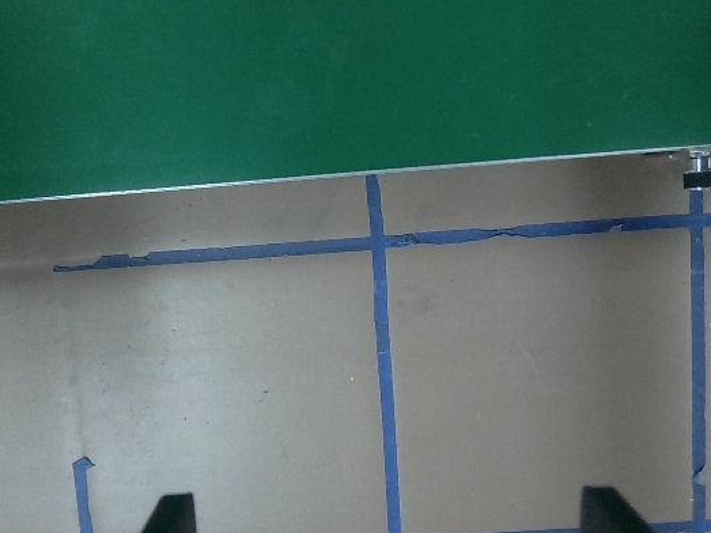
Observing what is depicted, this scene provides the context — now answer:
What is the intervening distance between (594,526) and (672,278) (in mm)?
393

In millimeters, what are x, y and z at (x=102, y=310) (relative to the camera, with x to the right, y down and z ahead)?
(-195, 34, 479)

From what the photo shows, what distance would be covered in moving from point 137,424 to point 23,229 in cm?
17.4

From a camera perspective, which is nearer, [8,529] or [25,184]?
[25,184]

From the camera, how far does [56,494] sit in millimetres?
491

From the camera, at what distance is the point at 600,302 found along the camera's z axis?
0.48 metres

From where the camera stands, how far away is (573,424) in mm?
488

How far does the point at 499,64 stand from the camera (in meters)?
0.40

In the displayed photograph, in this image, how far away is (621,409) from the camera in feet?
1.60

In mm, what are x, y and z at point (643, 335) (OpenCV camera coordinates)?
(219, 52, 483)

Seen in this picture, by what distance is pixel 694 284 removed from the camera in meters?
0.48

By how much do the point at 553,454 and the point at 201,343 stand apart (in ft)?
0.94

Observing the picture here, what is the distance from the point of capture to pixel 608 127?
15.76 inches

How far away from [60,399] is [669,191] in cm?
49.1

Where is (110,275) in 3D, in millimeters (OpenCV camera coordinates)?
(-187, 7, 477)

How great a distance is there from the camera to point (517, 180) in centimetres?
47.3

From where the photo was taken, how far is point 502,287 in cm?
47.9

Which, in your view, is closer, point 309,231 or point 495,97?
point 495,97

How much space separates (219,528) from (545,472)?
0.854ft

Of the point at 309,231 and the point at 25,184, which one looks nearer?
the point at 25,184

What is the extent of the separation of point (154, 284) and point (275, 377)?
11.7 cm
